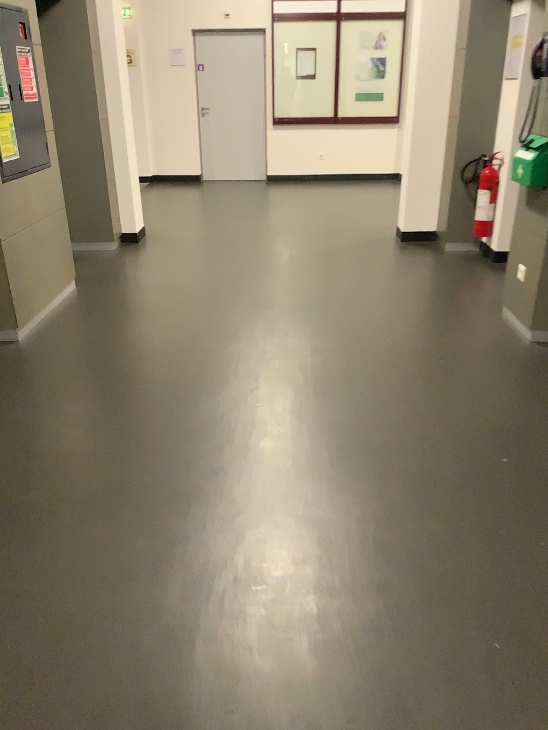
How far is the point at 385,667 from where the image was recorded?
5.12 ft

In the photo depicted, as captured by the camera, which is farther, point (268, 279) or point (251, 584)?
point (268, 279)

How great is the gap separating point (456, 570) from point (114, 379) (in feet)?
6.28

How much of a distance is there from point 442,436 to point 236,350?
51.0 inches

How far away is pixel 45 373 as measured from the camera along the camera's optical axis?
3.15 metres

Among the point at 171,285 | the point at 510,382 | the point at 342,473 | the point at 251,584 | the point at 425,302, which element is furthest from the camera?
the point at 171,285

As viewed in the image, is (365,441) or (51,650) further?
(365,441)

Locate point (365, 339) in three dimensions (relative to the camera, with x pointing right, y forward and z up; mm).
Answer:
(542, 3543, 104)

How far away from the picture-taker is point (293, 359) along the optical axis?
10.8ft

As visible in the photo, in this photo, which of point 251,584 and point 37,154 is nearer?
point 251,584

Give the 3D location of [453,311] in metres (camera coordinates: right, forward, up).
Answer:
(1.19, 3.99, 0.30)

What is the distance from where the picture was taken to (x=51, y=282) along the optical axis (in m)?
3.82

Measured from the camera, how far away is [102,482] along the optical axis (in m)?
2.31

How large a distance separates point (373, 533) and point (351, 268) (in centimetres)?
316

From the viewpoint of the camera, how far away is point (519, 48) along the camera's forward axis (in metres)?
4.28

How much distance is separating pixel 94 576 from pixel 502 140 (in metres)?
3.39

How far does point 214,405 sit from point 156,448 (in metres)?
0.41

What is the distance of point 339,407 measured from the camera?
281cm

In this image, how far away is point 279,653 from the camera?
5.25 ft

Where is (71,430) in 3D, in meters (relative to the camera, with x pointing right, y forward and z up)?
(-0.88, 2.63, -0.32)

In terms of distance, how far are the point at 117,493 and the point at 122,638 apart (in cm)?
67

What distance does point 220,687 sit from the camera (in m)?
1.51

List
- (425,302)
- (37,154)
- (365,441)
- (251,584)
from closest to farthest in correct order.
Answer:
(251,584) → (365,441) → (37,154) → (425,302)
